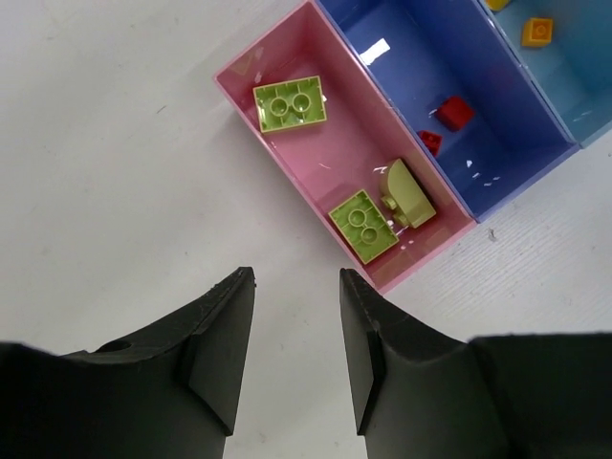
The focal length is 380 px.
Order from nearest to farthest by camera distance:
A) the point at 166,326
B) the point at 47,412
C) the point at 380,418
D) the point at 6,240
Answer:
the point at 47,412 → the point at 380,418 → the point at 166,326 → the point at 6,240

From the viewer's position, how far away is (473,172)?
0.290 meters

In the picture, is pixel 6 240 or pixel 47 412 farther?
pixel 6 240

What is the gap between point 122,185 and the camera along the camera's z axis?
29.6cm

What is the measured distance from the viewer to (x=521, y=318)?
0.308 metres

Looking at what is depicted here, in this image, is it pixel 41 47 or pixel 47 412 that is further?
pixel 41 47

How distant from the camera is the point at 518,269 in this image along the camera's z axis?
0.995 feet

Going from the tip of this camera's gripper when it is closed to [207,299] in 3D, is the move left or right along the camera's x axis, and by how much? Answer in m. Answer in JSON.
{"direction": "left", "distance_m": 0.023}

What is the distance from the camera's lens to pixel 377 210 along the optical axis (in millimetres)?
270

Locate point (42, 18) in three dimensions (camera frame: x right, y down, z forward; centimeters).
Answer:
(-20.2, -16.4, 28.1)

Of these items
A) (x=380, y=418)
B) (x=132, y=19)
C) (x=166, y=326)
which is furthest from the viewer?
(x=132, y=19)

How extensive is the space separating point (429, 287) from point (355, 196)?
10.3 centimetres

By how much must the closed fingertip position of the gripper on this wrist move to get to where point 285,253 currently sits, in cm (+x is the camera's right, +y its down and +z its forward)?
(-1.3, -0.1, 15.3)

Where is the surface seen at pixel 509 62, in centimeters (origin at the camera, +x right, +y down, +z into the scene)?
(11.8, -10.2, 21.9)

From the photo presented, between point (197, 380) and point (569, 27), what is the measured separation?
32.6 centimetres

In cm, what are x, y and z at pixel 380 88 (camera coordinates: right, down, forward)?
(4.2, -8.5, 21.7)

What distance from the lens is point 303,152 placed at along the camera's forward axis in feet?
0.947

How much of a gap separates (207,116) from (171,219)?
0.086m

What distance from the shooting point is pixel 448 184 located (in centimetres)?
22.5

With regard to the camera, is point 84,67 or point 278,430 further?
point 278,430

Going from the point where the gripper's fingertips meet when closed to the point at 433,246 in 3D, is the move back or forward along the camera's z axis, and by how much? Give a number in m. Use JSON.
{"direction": "forward", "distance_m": 0.081}

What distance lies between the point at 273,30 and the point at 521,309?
282 mm

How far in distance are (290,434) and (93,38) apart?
358mm

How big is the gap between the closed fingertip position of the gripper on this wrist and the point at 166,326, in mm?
68

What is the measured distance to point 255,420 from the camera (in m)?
0.321

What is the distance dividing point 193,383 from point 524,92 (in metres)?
0.243

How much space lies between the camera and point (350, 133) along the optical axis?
286 mm
